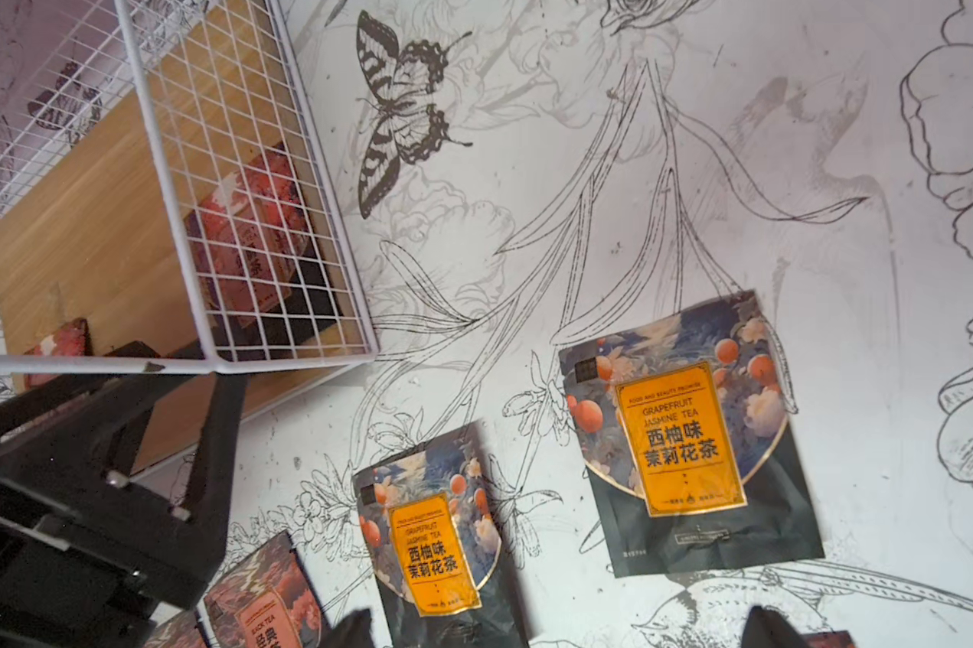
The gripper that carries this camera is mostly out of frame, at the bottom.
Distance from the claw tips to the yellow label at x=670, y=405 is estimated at 11.4 cm.
